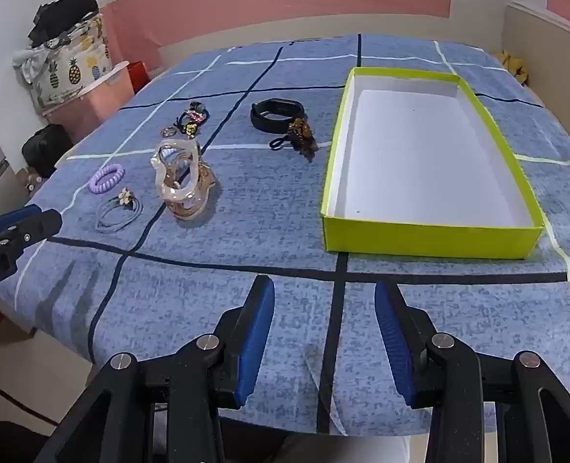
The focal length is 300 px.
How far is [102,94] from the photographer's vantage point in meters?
1.200

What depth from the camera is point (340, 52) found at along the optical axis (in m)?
0.490

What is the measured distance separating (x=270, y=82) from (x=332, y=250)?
1.133 ft

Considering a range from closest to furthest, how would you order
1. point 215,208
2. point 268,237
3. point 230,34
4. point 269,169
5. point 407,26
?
1. point 268,237
2. point 215,208
3. point 269,169
4. point 407,26
5. point 230,34

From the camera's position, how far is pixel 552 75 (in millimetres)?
629

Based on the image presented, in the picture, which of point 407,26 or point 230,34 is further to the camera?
point 230,34

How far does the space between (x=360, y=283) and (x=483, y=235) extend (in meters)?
0.081

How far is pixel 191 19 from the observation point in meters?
1.373

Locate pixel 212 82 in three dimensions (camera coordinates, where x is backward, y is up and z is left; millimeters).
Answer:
(-477, 260, 137)

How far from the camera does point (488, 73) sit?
0.380 meters

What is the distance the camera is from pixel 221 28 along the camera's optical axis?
1390mm

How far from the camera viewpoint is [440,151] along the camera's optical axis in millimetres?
250

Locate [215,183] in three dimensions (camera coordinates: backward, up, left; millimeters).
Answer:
(-267, 43, 64)

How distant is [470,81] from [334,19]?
3.911 feet

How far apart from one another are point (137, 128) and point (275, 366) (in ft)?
1.337

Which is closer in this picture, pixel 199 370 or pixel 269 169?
pixel 199 370

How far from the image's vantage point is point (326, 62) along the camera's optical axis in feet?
1.526

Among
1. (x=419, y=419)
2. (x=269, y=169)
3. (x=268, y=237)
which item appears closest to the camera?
(x=419, y=419)

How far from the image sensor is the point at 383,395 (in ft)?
0.424

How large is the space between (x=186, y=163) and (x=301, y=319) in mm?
213

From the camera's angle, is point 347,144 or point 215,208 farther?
point 347,144

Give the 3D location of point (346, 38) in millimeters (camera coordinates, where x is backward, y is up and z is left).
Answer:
(-531, 408, -121)

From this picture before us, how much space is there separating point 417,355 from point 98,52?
174.5cm
